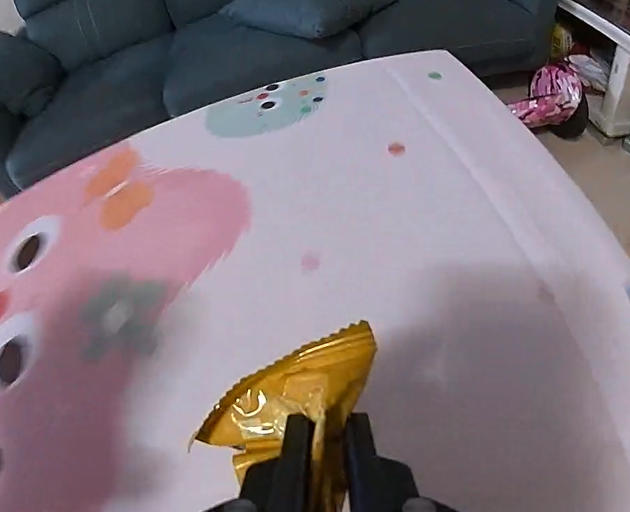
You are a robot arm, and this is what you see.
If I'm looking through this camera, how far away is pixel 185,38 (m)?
1.325 metres

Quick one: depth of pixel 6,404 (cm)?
22.8 centimetres

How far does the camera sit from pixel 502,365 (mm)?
189 millimetres

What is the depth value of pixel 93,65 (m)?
1.363 metres

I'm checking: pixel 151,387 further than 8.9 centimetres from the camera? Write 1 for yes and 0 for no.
1

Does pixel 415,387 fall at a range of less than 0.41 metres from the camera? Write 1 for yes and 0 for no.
1

